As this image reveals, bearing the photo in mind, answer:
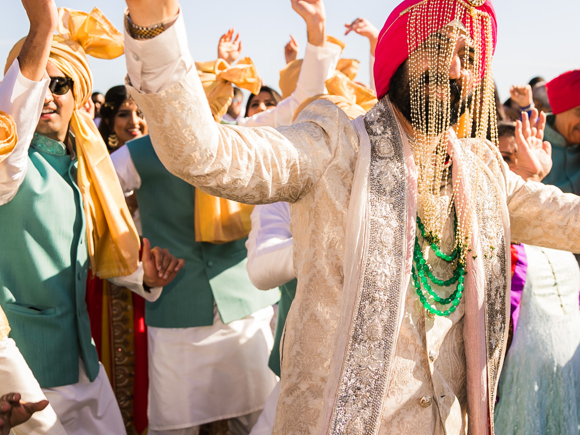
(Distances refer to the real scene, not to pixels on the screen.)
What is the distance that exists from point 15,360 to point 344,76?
140 inches

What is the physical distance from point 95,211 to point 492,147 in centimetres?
185

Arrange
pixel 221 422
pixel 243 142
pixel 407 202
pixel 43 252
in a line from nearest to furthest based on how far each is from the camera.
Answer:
pixel 243 142 → pixel 407 202 → pixel 43 252 → pixel 221 422

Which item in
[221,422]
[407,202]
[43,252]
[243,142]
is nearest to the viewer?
[243,142]

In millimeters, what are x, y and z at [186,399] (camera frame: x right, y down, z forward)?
(-497, 884, 3637)

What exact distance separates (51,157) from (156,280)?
0.68 meters

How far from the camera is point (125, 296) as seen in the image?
4.04 meters

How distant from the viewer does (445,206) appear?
2024mm

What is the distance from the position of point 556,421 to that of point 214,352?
1677 mm

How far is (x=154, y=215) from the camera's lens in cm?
384

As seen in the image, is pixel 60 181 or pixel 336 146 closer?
pixel 336 146

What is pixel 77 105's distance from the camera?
3327 mm

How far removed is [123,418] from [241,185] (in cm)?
284

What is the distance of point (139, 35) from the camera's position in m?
1.42

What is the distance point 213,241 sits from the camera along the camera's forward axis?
3.75 m

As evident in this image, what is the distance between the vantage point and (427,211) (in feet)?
6.39

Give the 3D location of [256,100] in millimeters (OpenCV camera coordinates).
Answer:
(-289, -1042, 6735)

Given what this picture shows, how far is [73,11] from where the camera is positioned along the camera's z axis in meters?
3.47

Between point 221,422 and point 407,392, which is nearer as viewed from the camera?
point 407,392

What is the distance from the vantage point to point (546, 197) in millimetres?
2171

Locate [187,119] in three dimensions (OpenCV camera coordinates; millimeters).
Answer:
(-192, -186, 1442)

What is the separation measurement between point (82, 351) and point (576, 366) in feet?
6.70

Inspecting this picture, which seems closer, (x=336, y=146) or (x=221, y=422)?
(x=336, y=146)
